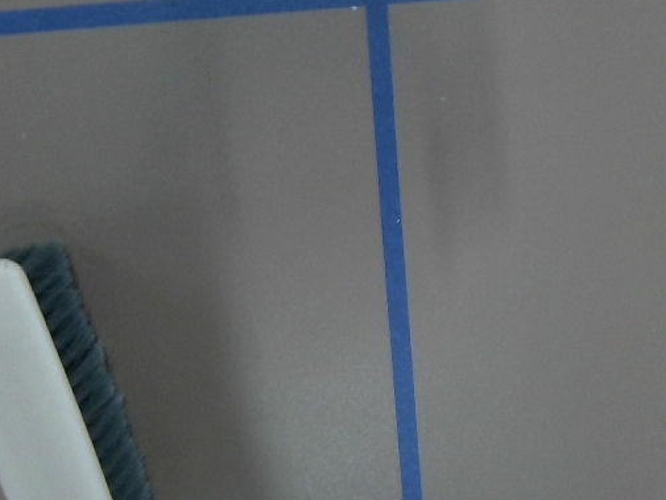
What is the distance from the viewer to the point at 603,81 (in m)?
0.282

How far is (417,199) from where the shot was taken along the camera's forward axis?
0.940 feet

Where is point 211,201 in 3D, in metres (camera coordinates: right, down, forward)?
(-0.056, -0.023, 0.284)

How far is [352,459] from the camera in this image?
0.301 m

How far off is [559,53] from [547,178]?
0.188 feet

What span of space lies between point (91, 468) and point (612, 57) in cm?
28.9

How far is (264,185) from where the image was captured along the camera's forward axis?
0.931ft

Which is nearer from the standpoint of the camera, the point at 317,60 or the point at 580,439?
the point at 317,60

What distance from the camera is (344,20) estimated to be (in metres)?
0.276

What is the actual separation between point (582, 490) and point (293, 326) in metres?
0.171

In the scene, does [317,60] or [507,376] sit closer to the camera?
[317,60]

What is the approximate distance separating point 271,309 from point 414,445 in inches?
3.91

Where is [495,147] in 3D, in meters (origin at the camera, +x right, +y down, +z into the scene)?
(0.076, -0.048, 0.285)

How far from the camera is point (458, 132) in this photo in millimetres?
283

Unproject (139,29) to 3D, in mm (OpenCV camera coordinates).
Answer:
(-85, -97, 274)

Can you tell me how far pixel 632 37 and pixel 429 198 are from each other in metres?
0.119

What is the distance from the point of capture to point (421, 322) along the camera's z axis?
0.294m

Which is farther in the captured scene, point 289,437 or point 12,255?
point 289,437

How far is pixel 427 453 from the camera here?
302 millimetres

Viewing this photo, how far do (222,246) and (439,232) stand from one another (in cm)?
10.3

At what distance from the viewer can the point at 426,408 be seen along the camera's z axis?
299 mm
